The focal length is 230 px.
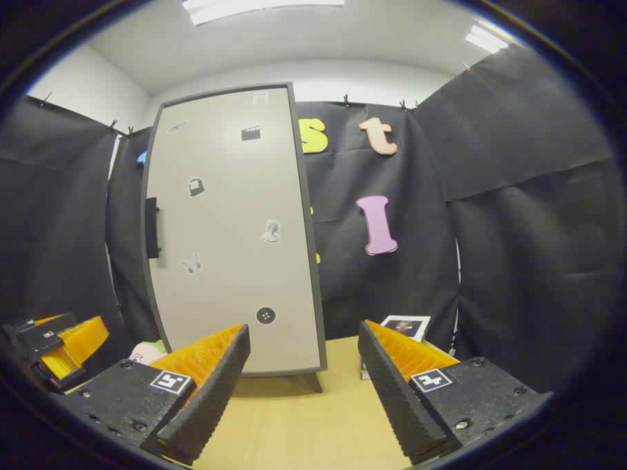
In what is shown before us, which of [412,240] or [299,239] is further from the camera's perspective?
[412,240]

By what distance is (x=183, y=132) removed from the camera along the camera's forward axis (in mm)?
420

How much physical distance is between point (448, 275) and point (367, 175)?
2.366 ft

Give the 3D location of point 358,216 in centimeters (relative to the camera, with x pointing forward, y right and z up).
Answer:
(107.6, 22.3, 10.5)

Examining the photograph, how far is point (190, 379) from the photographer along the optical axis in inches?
2.43

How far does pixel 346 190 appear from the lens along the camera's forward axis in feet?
3.56

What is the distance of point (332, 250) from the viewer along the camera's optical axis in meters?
1.05

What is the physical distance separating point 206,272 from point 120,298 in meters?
0.88

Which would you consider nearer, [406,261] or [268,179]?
[268,179]

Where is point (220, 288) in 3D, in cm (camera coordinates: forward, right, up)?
(40.8, -19.0, -12.4)

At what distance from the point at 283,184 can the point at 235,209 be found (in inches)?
4.51

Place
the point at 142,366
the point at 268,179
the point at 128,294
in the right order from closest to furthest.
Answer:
1. the point at 142,366
2. the point at 268,179
3. the point at 128,294

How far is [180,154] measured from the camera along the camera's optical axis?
16.35 inches

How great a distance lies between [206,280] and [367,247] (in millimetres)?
807

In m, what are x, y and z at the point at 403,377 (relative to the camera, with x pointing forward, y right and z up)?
(0.074, 0.042, -0.073)

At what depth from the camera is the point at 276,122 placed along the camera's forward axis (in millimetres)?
450

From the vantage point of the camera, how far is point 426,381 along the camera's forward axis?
0.06m

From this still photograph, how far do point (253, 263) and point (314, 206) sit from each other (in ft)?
2.27

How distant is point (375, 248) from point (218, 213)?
811 mm

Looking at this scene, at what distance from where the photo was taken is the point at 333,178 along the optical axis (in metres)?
1.10

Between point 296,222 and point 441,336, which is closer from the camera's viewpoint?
point 296,222

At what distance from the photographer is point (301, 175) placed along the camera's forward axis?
17.40 inches

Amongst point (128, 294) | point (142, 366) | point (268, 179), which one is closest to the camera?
point (142, 366)
